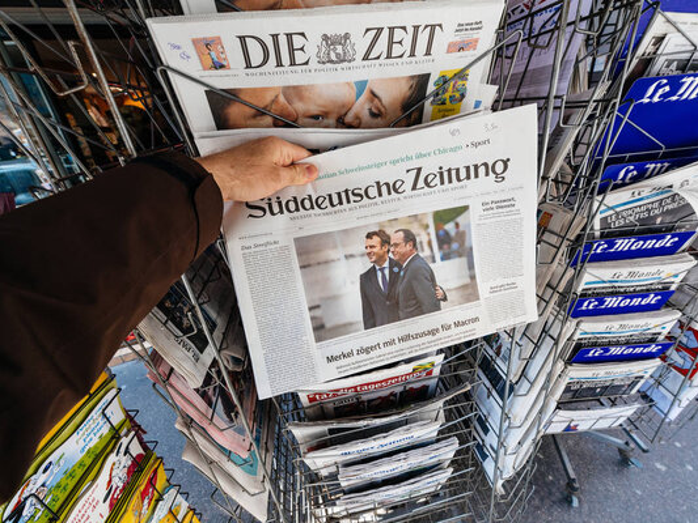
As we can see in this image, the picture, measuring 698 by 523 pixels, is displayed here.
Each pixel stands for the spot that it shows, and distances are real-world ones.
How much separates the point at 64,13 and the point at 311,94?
0.58m

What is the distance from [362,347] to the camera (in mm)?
460

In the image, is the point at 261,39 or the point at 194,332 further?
the point at 194,332

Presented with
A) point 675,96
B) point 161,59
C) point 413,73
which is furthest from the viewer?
point 675,96

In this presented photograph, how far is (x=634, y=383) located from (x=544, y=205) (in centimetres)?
56

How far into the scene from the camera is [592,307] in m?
0.61

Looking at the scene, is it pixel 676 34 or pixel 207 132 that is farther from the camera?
pixel 676 34

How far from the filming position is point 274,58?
34 centimetres

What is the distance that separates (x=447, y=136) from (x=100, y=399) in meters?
0.60

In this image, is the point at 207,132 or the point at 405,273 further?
the point at 405,273

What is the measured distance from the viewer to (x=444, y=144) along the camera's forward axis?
40 cm

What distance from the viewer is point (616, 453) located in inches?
41.9

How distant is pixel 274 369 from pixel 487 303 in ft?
1.03

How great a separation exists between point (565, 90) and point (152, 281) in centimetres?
61

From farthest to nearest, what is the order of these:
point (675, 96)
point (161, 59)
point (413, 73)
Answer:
point (675, 96) > point (413, 73) > point (161, 59)

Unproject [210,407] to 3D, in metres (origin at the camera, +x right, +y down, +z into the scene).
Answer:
(-0.21, 0.22, 0.50)

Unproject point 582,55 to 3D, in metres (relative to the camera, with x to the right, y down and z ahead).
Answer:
(0.33, -0.29, 0.46)

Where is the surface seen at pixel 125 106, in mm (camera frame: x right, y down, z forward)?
(-437, -303, 645)

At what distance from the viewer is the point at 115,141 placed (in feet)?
2.48

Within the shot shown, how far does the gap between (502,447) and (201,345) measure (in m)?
0.63

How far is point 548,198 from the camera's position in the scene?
53 centimetres

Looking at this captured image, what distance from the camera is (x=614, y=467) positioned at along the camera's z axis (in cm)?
102

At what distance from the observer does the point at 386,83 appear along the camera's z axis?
381 millimetres
